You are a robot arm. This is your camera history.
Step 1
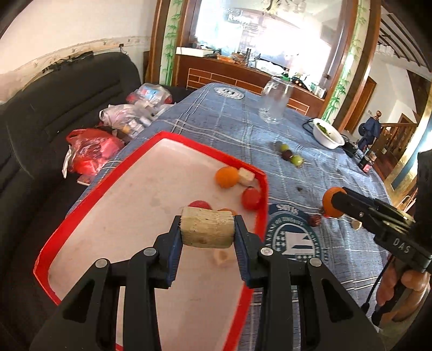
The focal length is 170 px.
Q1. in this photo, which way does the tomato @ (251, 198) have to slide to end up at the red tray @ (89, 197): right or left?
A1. left

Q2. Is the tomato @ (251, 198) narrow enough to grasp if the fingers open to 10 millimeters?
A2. no

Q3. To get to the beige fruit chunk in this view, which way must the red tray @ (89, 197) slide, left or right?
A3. right

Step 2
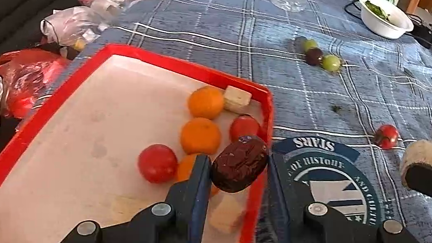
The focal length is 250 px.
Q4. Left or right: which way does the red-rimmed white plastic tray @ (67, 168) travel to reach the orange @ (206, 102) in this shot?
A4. right

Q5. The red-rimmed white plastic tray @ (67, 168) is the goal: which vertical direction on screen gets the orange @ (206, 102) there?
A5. down

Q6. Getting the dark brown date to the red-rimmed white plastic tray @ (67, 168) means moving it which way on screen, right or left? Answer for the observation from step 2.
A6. left

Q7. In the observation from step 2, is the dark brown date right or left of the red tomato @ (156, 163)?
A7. right

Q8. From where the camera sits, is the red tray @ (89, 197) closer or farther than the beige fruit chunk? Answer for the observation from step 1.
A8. farther

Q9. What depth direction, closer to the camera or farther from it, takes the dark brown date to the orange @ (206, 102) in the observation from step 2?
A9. farther

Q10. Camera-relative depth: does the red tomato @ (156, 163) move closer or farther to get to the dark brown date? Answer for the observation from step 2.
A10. closer

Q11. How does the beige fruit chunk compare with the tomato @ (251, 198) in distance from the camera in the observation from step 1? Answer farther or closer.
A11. closer

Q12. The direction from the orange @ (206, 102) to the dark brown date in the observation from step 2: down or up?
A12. down

